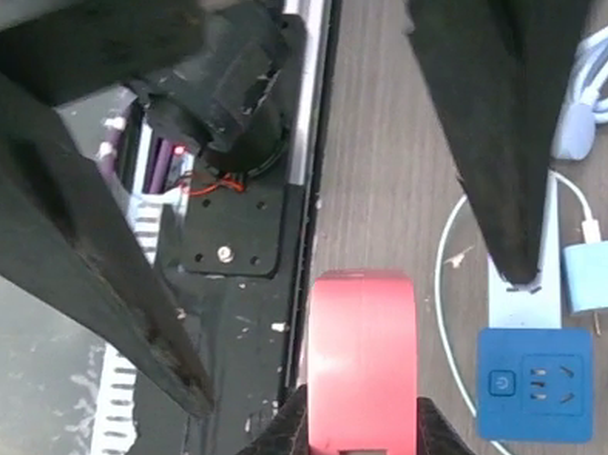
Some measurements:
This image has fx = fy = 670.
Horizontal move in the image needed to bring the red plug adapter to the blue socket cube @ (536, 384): right.
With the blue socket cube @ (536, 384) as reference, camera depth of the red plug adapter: closer.
